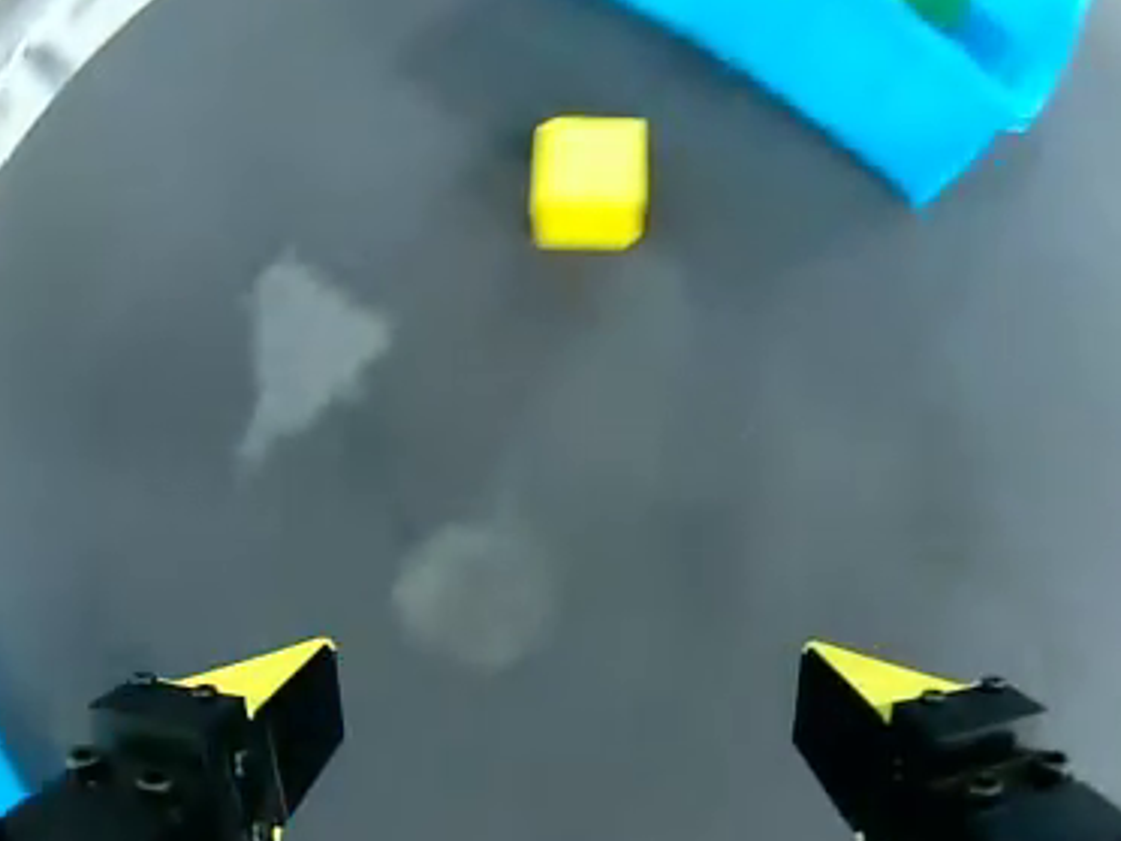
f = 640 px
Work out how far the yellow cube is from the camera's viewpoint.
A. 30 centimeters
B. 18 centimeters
B. 18 centimeters
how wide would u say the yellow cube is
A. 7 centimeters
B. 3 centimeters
B. 3 centimeters
